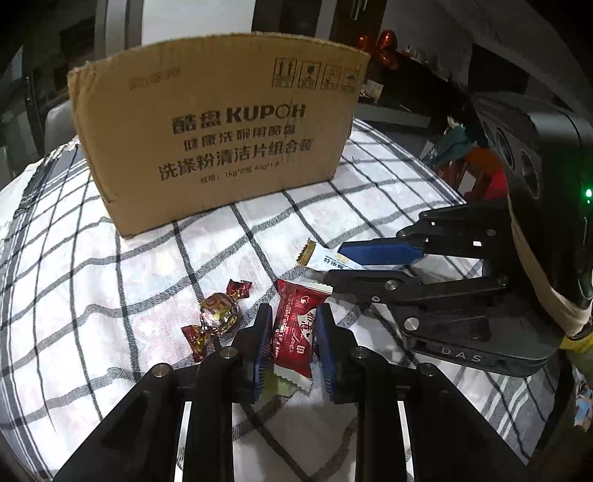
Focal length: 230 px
Say how far the jaw-flanked red candy at (295, 330) is from the point at (190, 364).
(1) 0.071 metres (2) 0.140 metres (3) 0.036 metres
1
Estimate how far from the lens the jaw-flanked red candy at (295, 330) is.
(1) 0.065 metres (2) 0.112 metres (3) 0.192 metres
2
Determine whether the point at (221, 436) is positioned farther from the camera than the point at (274, 384).
(1) No (2) Yes
1
